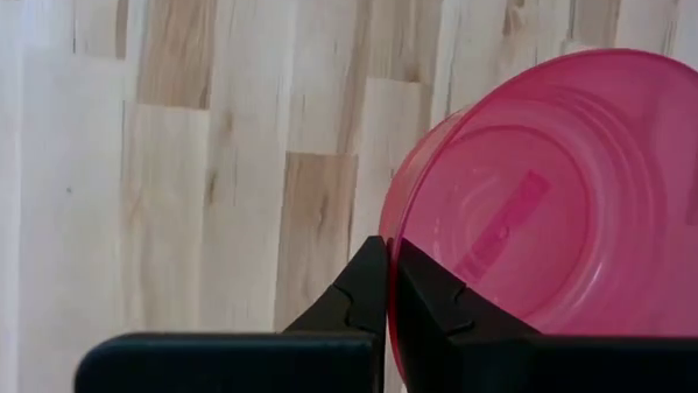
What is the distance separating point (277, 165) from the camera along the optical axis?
22.4cm

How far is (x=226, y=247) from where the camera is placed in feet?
0.730

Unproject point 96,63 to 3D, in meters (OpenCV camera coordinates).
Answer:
(-0.134, -0.071, 0.200)

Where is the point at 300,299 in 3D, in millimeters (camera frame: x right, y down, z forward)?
(-30, 64, 234)

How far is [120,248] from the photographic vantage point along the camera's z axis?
211 millimetres

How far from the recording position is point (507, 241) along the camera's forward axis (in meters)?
0.138

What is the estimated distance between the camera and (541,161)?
13.3cm

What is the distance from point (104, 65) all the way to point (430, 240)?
0.633 ft

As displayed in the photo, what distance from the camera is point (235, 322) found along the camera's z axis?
0.227 m

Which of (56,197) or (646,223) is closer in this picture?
(646,223)

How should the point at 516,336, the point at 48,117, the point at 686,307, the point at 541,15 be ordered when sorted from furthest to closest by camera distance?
the point at 541,15 > the point at 48,117 > the point at 686,307 > the point at 516,336

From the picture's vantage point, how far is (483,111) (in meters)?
0.123

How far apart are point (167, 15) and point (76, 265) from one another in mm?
145

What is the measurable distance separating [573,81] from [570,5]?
186 mm

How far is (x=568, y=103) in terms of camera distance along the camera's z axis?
0.399 ft

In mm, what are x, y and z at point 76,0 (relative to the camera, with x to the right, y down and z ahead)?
(-141, -102, 195)

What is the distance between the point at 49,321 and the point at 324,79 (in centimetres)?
20.4

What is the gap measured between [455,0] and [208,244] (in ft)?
0.700

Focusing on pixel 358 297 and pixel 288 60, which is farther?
pixel 288 60

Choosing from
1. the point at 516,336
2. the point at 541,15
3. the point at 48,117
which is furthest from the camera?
the point at 541,15

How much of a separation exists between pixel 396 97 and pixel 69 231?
7.91 inches

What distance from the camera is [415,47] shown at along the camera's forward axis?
0.234m
